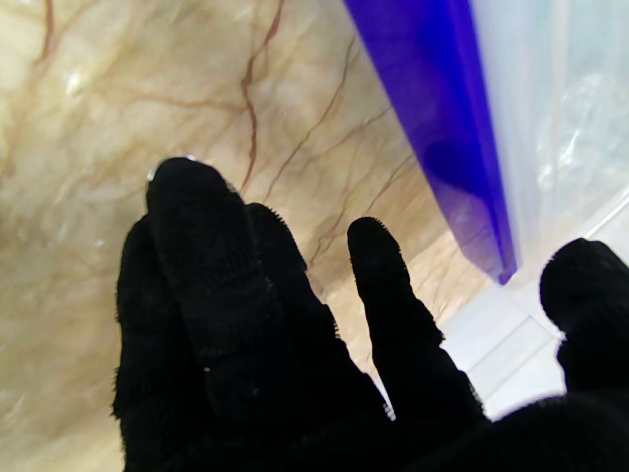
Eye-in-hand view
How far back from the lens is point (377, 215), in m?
About 0.188 meters.
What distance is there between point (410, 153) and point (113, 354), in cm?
About 16.1 centimeters.
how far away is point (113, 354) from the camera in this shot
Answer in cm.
About 16.0 centimeters.
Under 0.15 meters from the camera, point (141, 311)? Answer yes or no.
Yes.
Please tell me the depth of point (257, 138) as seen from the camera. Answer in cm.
About 13.0 centimeters.
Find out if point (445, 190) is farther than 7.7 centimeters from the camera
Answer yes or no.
Yes.
